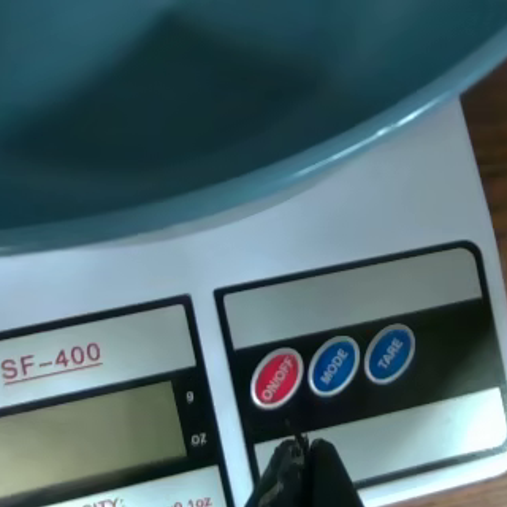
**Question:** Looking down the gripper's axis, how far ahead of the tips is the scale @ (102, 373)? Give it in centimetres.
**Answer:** 2.9 cm

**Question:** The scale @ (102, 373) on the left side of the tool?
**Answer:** yep

